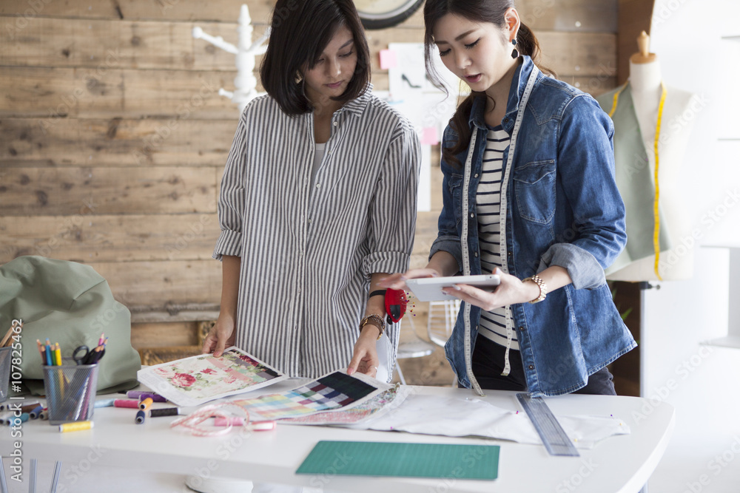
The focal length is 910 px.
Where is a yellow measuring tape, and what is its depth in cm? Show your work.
Position in the image: (656, 167)
Opposite edges: (628, 83), (662, 279)
Span in the image = √((662 − 628)² + (279 − 83)²) = 199 px
True span ≈ 62.7 cm
Distance = focal length × true span / span in the image = 910 × 62.7 / 199 = 286.7 cm
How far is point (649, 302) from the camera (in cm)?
304.6
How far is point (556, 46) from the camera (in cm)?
363.4
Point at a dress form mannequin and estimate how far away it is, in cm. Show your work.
Position in the image: (667, 166)
Opposite edges: (644, 33), (669, 279)
Span in the image = √((669 − 644)² + (279 − 33)²) = 247 px
True span ≈ 78.8 cm
Distance = focal length × true span / span in the image = 910 × 78.8 / 247 = 290.3 cm
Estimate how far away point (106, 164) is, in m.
3.347
